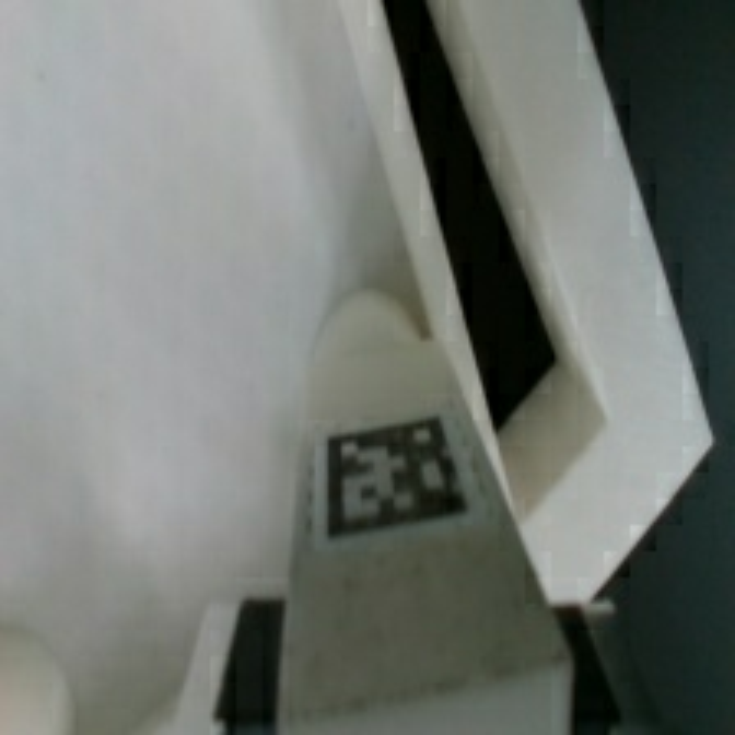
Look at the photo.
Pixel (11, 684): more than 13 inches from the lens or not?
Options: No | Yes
No
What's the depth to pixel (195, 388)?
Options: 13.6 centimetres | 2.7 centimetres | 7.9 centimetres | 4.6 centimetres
13.6 centimetres
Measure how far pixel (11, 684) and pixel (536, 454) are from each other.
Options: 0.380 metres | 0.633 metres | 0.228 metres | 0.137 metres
0.137 metres
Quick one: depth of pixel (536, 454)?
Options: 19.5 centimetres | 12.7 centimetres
12.7 centimetres
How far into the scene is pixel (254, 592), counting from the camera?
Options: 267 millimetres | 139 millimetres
139 millimetres
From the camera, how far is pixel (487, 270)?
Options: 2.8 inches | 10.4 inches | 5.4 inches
5.4 inches
